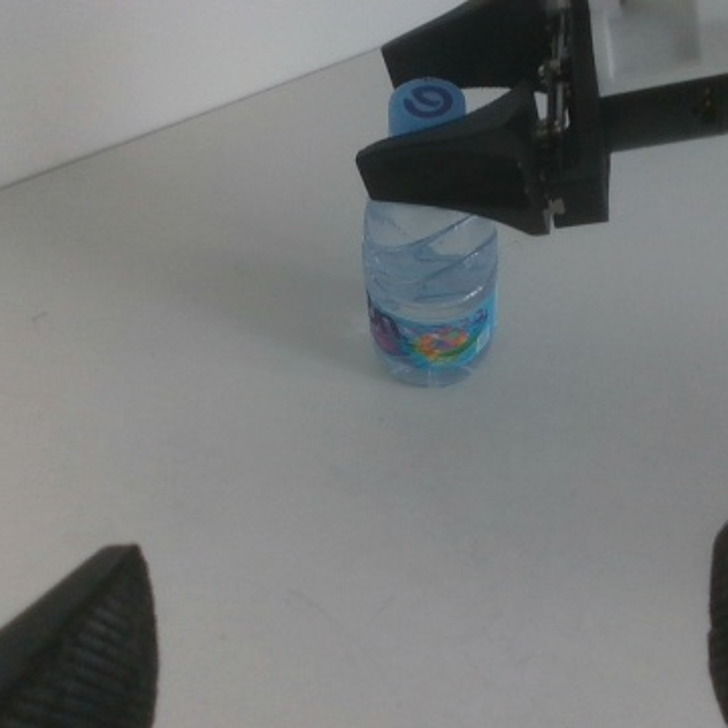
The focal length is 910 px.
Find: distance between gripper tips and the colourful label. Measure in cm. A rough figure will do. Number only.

33

